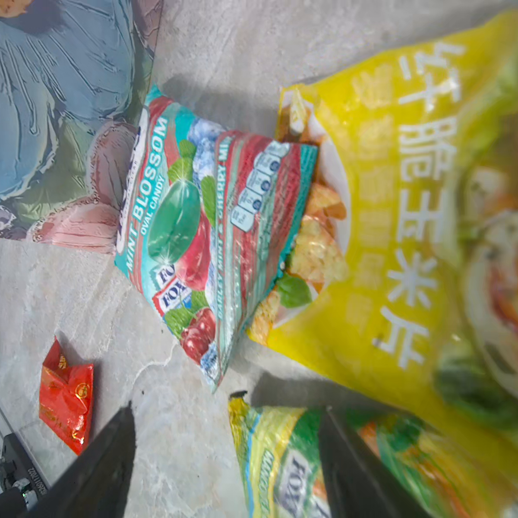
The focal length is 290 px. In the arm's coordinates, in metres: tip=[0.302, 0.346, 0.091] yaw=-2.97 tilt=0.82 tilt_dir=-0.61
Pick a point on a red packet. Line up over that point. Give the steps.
Red packet: at (66, 383)
Spot straight below the gripper: (309, 369)
Gap right in the image ~ -0.229 m
Gap up in the image ~ -0.046 m
Image right, in the arm's axes = (cos(yaw), sin(yaw)) = (cos(-2.97), sin(-2.97)) = (-0.985, -0.171)
Image up, in the arm's axes = (-sin(yaw), cos(yaw)) = (0.171, -0.985)
Move = gap right * image right + gap up * image up = -0.229 * (-0.985, -0.171) + (-0.046) * (0.171, -0.985) = (0.218, 0.084) m
New position = tip + move = (0.302, 0.346) + (0.218, 0.084) = (0.520, 0.430) m
Length of the move = sqrt(0.218**2 + 0.084**2) = 0.234 m
Lined up before moving (within 0.02 m)? 0.234 >= 0.02, so no
